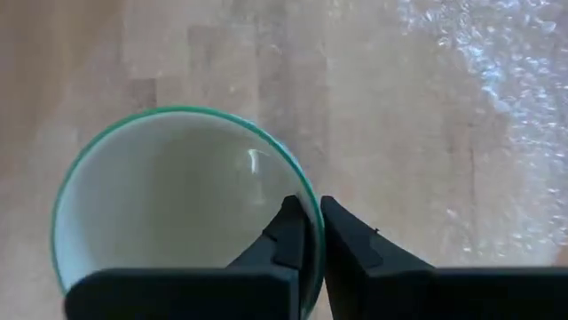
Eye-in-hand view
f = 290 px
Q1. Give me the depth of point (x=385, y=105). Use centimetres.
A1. 17.8

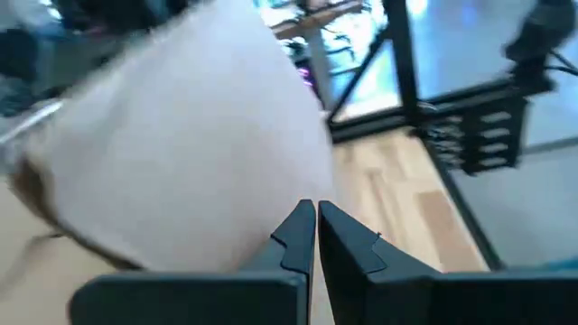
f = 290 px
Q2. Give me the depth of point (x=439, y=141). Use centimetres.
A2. 66.1

